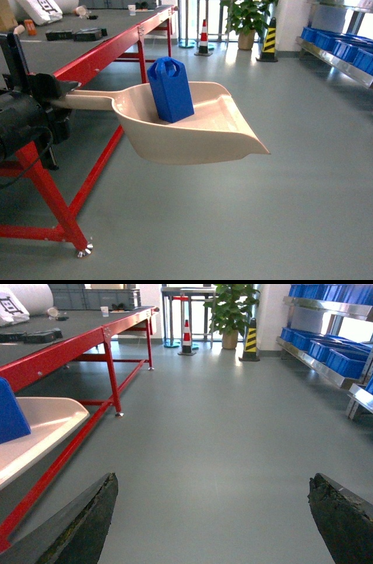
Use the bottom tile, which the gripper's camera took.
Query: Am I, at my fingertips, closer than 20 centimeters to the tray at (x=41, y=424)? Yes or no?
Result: No
